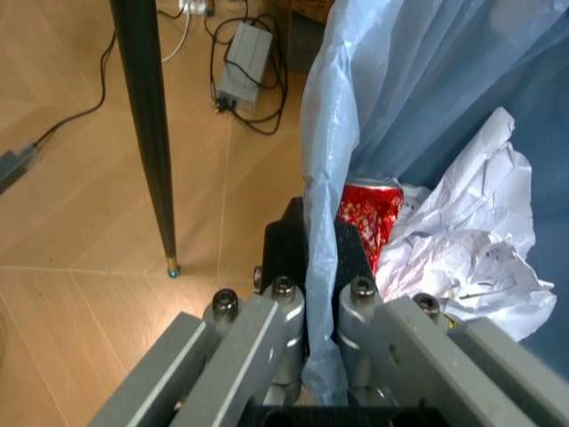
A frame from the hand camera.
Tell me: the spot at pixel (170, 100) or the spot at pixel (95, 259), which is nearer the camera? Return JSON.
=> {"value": "spot at pixel (95, 259)"}
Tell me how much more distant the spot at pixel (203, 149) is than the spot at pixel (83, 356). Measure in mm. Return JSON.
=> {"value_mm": 219}
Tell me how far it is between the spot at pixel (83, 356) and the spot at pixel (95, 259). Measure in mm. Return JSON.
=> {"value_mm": 185}
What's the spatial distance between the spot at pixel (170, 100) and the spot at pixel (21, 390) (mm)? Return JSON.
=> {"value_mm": 698}
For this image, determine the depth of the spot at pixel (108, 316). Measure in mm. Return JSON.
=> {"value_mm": 733}
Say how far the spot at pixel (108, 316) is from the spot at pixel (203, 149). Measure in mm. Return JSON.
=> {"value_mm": 439}
